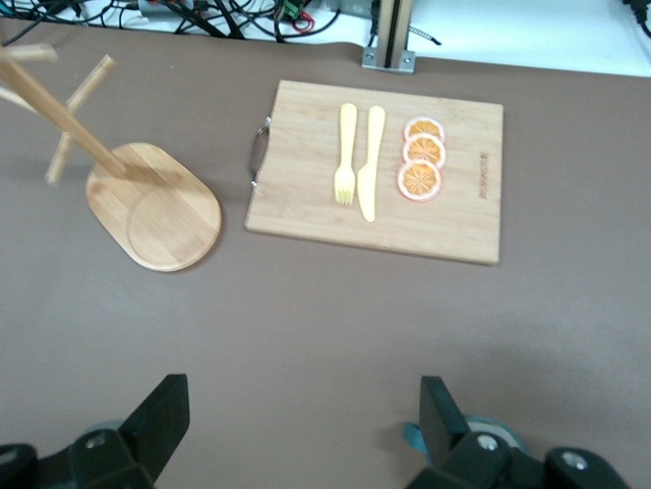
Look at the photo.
To get my fingers lined up with the cup located at x=412, y=437, which way and how far do I move sideways?
[A] 11 centimetres left
[B] 11 centimetres right
B

How far ahead of the fingertips is the cup located at x=412, y=437, measured along the gripper's pointing direction?
[A] 27 centimetres
[B] 16 centimetres
[C] 45 centimetres
A

Seen from my wrist camera, is the cup located at x=412, y=437 above or below my line, and how far?
[A] 18 centimetres up
[B] 18 centimetres down
B

